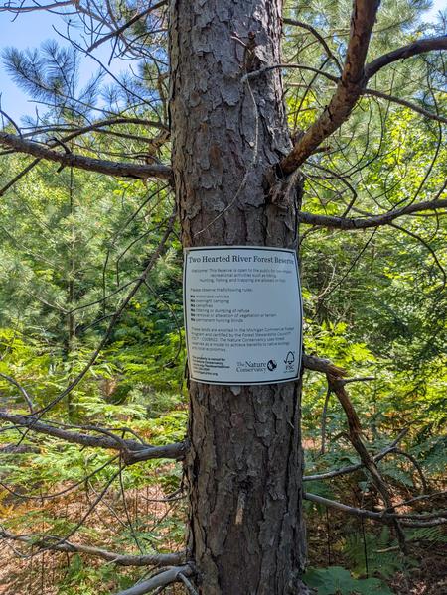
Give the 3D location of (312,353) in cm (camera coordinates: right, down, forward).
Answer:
(66, 42, 306)

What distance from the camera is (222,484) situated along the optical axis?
0.89m

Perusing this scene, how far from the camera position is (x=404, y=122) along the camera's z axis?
6.11 metres

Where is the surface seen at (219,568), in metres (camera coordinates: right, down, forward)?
(-0.01, 0.58, 0.88)

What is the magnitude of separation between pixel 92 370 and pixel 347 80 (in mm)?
2834

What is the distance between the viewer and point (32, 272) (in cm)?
445

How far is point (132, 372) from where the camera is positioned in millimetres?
3877

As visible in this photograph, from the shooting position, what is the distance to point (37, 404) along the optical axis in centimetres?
362

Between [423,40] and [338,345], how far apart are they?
9.12 feet

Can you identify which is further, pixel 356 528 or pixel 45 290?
pixel 45 290

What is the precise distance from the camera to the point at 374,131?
3.64 meters

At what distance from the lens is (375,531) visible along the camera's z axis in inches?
92.7

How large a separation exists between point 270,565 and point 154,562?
1.00 ft

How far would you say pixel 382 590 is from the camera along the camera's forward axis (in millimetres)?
1365

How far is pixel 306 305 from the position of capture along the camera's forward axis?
4473 mm

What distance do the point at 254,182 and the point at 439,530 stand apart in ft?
6.74

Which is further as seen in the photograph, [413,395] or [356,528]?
[413,395]

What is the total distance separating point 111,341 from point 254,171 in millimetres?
5540

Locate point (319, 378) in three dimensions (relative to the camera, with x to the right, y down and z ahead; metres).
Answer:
(0.73, 0.62, 3.15)

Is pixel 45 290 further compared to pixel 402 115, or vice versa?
pixel 402 115

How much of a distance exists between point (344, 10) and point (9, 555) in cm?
430

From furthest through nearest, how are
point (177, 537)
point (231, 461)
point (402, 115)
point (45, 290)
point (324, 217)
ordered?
point (402, 115) > point (45, 290) > point (177, 537) > point (324, 217) > point (231, 461)

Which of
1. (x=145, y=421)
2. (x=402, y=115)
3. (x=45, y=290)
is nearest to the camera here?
(x=145, y=421)
